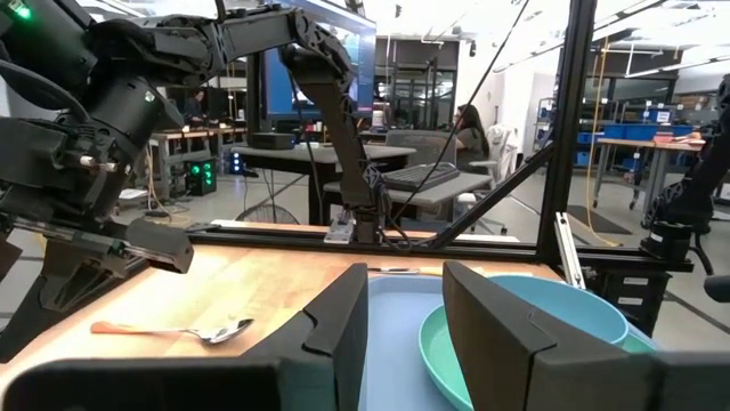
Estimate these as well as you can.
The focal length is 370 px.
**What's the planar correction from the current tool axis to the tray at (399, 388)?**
It's 0.022 meters to the right and 0.248 meters down.

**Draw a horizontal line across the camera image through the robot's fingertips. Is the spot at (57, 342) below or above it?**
In the camera image, the spot at (57, 342) is below the robot's fingertips.

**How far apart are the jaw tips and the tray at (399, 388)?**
That's about 0.317 meters.

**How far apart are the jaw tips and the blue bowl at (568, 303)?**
That's about 0.397 meters.

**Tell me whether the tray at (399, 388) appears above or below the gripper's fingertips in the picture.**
In the picture, the tray at (399, 388) is below the gripper's fingertips.

